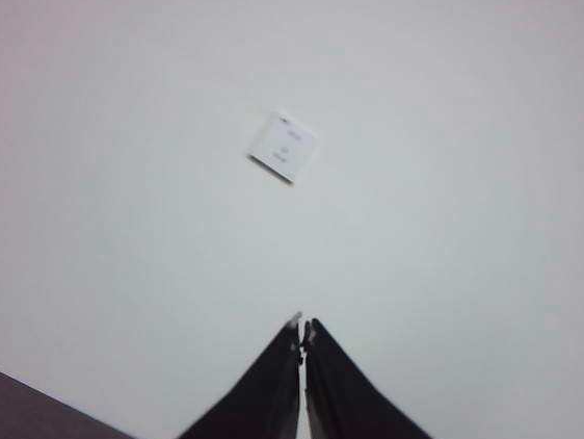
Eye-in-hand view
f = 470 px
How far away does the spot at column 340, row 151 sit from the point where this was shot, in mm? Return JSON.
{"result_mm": 811}
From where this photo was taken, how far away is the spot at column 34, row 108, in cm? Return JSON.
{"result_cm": 73.4}
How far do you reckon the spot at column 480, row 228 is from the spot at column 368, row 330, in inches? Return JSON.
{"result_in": 10.8}
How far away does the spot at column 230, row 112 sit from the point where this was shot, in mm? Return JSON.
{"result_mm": 784}
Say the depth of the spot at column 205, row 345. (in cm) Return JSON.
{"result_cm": 76.9}
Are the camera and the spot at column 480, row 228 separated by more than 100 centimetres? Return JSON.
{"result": false}
